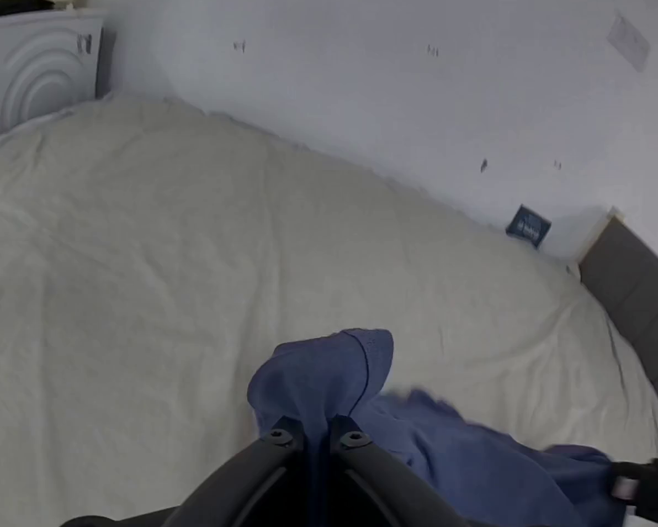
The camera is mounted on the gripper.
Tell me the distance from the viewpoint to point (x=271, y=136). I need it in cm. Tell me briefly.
94.2cm.

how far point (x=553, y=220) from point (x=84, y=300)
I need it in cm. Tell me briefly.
Close to 144.8cm.

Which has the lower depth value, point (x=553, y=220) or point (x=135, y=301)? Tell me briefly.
Point (x=135, y=301) is the nearer one.

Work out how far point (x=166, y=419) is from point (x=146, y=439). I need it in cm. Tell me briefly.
That's roughly 2.8cm.

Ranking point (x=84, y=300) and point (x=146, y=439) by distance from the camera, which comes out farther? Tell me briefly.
Point (x=84, y=300) sits farther back.

